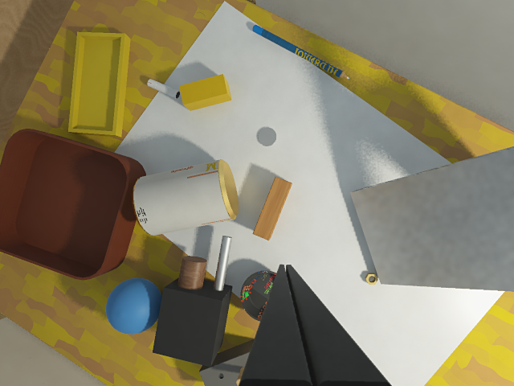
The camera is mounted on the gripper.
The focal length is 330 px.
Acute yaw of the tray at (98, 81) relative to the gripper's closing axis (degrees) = 85
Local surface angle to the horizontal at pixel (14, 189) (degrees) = 90
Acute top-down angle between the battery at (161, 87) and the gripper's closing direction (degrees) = 24
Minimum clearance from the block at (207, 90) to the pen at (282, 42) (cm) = 7.2
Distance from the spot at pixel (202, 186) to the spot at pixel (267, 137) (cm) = 11.7
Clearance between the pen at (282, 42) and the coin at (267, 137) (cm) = 9.7
